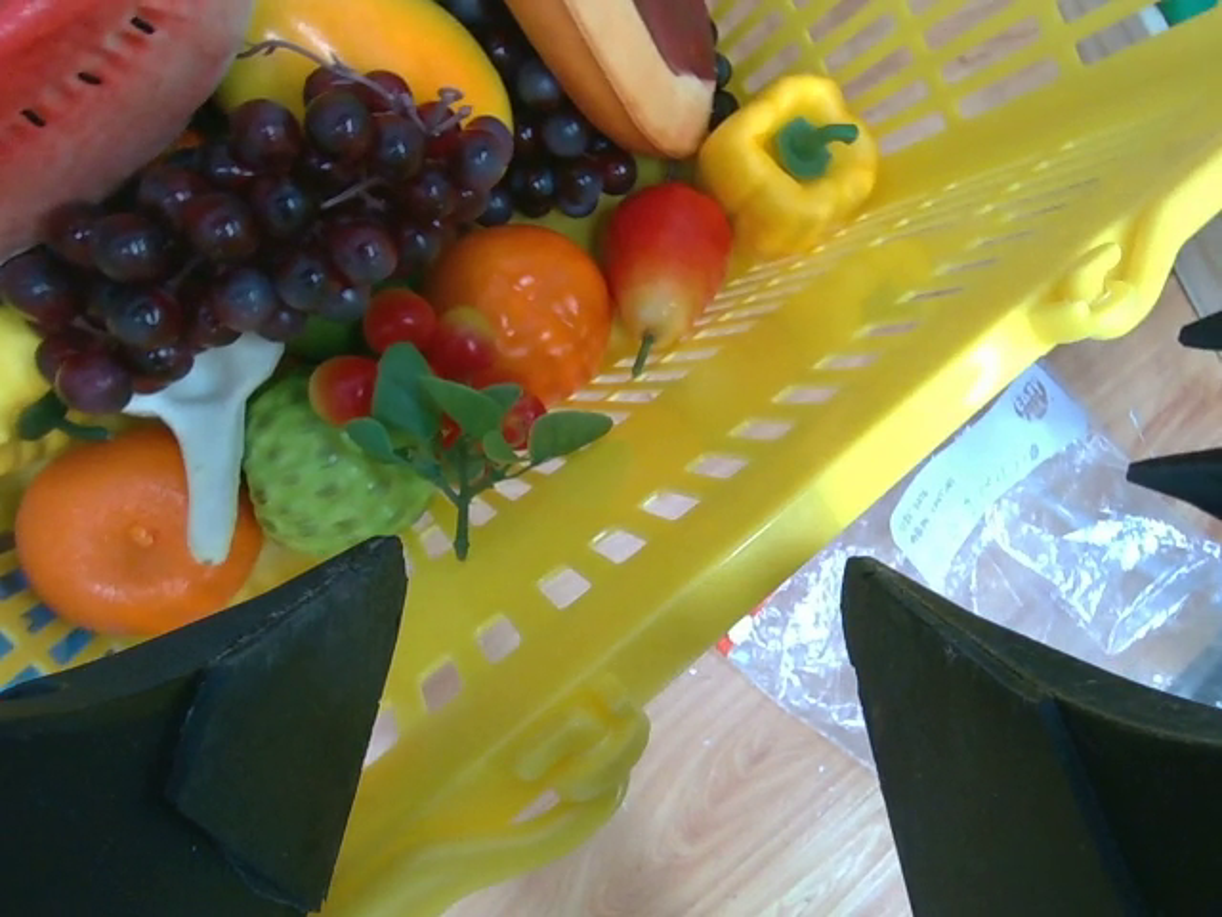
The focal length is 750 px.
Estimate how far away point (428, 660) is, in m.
0.177
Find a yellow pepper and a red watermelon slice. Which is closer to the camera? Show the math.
Yellow pepper: pixel (783, 163), depth ≈ 32.2 cm
Red watermelon slice: pixel (84, 77), depth ≈ 17.2 cm
Compare the depths: 17.2 < 32.2
Answer: red watermelon slice
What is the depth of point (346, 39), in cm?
22.0
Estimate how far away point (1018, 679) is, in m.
0.084
